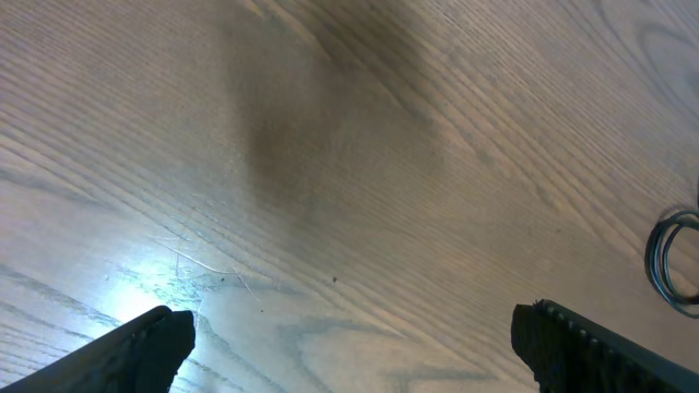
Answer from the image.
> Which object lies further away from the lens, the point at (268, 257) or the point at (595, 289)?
point at (595, 289)
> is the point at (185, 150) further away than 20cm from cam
Yes
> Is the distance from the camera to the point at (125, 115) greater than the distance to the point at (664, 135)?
No
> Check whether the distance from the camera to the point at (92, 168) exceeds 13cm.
Yes
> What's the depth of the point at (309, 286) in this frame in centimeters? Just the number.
28.9
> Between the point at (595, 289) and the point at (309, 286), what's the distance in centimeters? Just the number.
32.0
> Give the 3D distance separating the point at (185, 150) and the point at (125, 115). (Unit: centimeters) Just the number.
4.5
